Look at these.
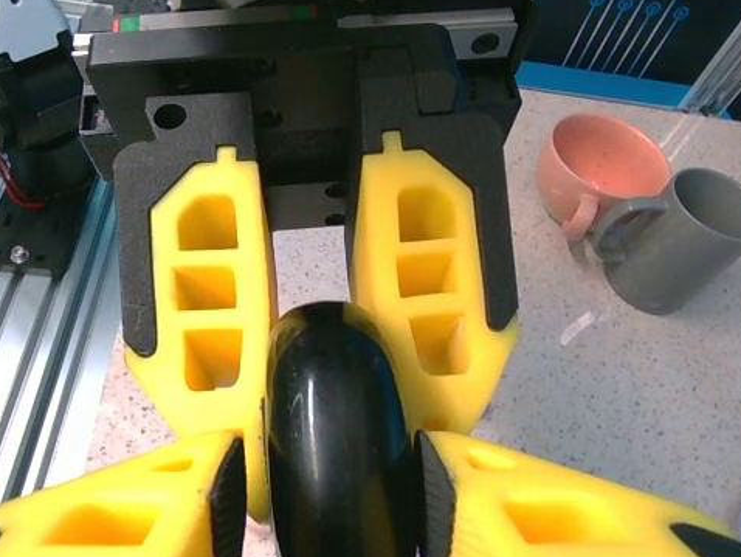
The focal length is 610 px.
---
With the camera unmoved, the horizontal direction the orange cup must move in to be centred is left.
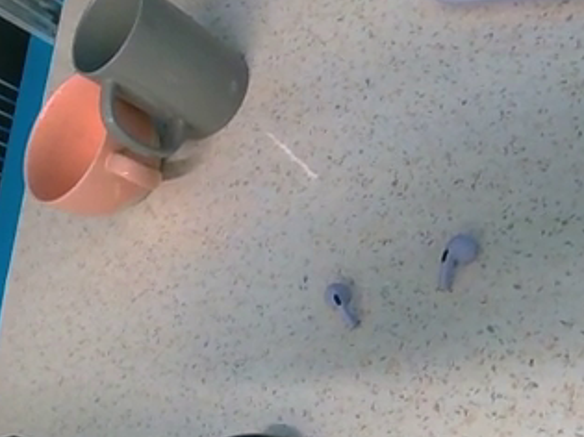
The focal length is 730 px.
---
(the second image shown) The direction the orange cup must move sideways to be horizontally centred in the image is right.
